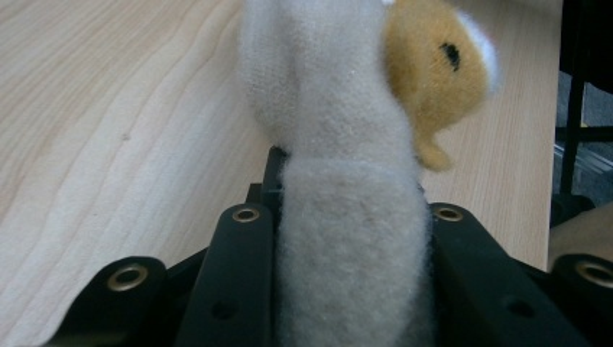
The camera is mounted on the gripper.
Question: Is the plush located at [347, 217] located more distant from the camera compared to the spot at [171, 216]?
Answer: no

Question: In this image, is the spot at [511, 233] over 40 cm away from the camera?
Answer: no

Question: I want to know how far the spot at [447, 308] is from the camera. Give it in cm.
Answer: approx. 6.3 cm

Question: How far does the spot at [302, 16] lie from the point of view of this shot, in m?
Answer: approx. 0.085 m

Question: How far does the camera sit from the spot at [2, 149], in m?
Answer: approx. 0.145 m

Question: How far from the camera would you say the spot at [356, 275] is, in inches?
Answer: approx. 2.6 in

